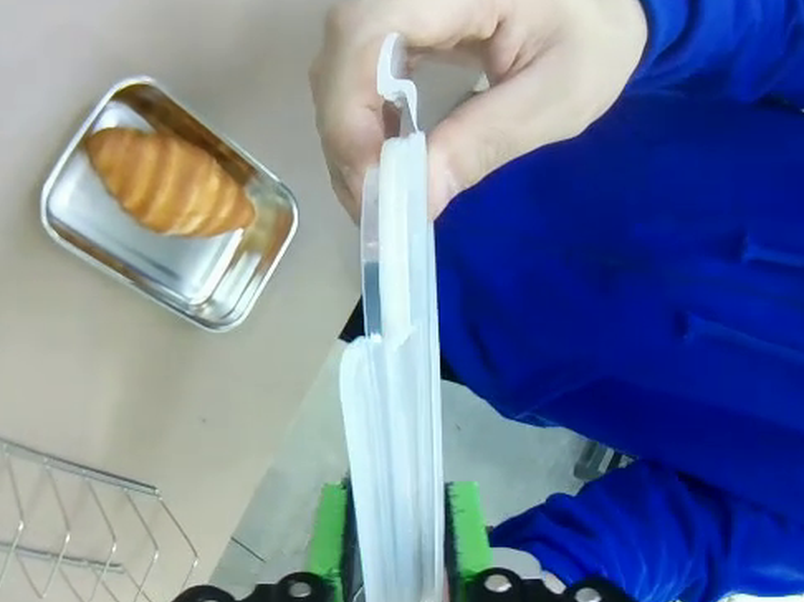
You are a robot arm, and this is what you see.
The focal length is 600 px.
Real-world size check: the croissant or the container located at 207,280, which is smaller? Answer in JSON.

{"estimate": "croissant"}

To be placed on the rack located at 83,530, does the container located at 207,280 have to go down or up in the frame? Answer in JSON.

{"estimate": "down"}

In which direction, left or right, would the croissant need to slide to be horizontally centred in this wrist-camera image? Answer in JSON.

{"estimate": "right"}

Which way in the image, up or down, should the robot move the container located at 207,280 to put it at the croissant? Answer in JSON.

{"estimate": "up"}

